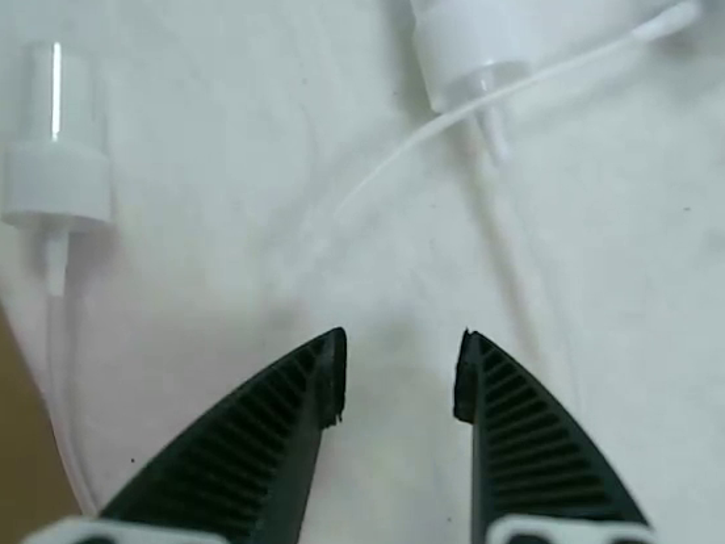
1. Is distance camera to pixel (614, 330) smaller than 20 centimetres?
Yes.
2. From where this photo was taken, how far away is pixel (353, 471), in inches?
5.8 inches.
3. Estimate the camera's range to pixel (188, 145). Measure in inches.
6.3 inches.
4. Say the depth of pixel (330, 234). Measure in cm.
15.2 centimetres.
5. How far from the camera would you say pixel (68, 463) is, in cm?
15.3 centimetres.
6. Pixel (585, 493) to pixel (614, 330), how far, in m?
0.065 metres.
